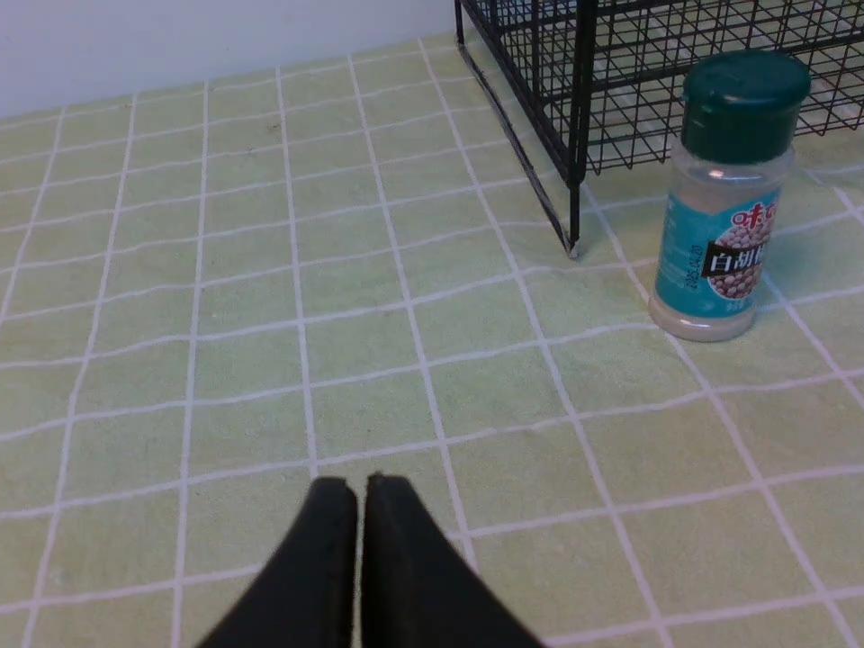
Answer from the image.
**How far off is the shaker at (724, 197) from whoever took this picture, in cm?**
27.8 cm

